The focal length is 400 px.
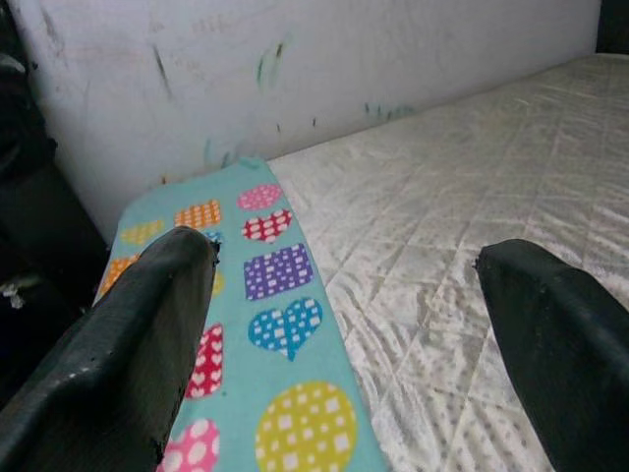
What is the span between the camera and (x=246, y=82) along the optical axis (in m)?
1.187

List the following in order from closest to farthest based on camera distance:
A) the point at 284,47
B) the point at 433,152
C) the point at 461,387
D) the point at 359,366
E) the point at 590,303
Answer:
the point at 590,303
the point at 461,387
the point at 359,366
the point at 433,152
the point at 284,47

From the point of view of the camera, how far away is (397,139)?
3.823 feet

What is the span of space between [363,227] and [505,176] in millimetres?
330

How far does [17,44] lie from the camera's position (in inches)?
39.59

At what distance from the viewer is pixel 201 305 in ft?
0.302

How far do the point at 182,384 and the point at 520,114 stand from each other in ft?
4.045

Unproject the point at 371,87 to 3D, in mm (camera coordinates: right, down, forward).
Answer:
(188, -463, 1271)

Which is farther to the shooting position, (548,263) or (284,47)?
(284,47)

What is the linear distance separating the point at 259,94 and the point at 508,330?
1.223 metres

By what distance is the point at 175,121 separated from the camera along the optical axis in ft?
3.917

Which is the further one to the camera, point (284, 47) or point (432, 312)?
point (284, 47)

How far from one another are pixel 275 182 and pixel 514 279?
1.031 metres

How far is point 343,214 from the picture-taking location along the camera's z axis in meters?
0.890

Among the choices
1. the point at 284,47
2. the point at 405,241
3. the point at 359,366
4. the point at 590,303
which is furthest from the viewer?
the point at 284,47

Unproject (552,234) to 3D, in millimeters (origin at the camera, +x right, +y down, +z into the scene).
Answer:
(402, 4, 665)

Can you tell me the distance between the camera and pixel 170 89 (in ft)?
3.783

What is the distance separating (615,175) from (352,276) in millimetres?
549

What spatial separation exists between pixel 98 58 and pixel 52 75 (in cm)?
13.0

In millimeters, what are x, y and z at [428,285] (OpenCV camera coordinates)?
(185, 86, 642)

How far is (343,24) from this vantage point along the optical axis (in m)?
1.171

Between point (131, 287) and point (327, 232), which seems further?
point (327, 232)

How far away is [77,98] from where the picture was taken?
3.645ft
